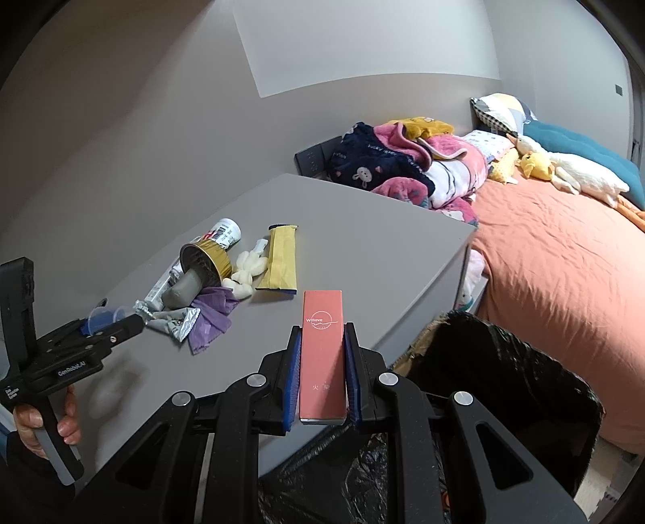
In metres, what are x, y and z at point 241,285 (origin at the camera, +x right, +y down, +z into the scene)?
(-0.102, 0.019, 0.294)

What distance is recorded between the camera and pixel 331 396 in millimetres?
90

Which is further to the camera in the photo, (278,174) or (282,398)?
(278,174)

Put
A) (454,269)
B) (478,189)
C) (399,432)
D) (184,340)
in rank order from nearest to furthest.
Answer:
(399,432), (184,340), (454,269), (478,189)

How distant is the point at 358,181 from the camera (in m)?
0.58

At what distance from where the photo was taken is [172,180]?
444mm

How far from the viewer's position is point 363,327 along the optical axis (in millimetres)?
233

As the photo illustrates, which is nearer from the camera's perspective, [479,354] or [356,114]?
[479,354]

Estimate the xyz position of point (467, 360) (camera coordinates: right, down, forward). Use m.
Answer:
(0.216, 0.134, 0.309)

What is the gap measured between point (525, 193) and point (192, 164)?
1222 mm

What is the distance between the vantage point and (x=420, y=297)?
9.58 inches

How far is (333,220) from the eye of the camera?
38.5 centimetres

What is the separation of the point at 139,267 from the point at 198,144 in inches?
12.42

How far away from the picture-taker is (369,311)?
0.803ft

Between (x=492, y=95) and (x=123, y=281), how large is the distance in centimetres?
225.1

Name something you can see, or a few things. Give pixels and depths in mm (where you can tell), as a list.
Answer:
- slim pink box (322,355): 103 mm
- bench (363,250): 315 mm
- black-lined bin (504,383): 258 mm
- cup (106,317)

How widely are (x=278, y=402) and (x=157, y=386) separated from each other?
262 millimetres

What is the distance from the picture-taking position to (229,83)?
412 millimetres
